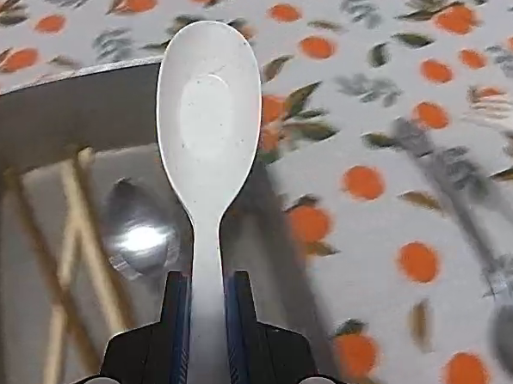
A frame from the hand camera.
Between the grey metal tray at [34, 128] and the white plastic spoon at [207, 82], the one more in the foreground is the white plastic spoon.
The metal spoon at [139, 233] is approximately 38 mm in width.
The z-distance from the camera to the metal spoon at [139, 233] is 215 mm.
